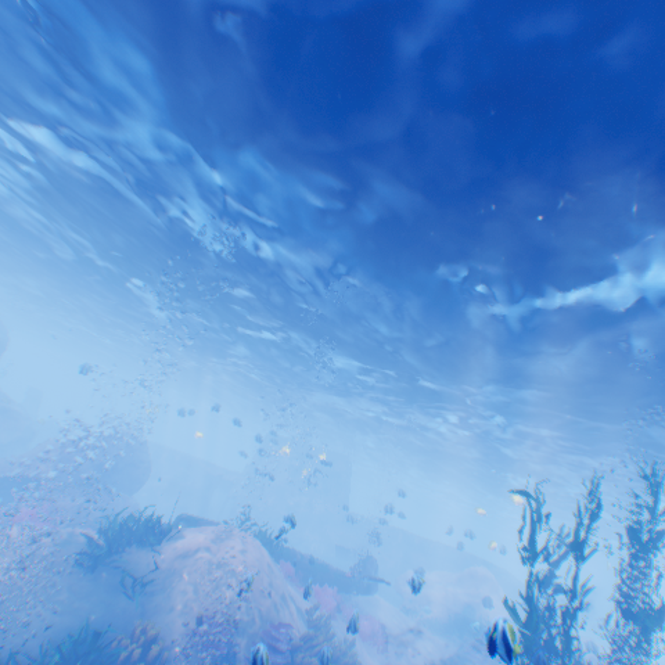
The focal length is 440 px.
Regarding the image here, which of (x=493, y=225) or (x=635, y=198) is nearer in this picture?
(x=635, y=198)

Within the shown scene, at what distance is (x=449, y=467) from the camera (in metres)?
39.5

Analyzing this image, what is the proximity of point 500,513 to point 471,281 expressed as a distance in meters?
51.1

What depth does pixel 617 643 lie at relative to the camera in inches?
386

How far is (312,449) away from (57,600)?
3270cm

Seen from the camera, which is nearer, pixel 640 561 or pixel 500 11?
pixel 500 11

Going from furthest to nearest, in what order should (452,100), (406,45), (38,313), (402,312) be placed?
(38,313)
(402,312)
(452,100)
(406,45)

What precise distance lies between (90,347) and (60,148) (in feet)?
130

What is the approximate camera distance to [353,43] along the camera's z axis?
7811mm

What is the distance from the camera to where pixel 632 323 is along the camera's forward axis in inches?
475

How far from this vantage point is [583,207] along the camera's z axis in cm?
921

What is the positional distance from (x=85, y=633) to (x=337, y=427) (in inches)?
1213

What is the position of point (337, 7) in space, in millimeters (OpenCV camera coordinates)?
(76, -5289, 7372)

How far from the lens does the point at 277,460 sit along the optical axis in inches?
1684

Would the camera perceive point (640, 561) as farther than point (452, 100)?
Yes

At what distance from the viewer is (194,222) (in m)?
15.4

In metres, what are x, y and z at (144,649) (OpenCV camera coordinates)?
(-4.57, 7.71, 10.55)

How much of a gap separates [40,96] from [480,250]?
12468mm

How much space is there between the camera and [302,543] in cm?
3638

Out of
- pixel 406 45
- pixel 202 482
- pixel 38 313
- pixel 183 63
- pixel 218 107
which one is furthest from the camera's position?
pixel 38 313

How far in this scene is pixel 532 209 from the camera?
9.73 meters

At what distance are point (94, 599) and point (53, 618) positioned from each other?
1264 mm

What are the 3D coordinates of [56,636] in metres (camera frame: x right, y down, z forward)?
(-6.58, 7.24, 10.32)
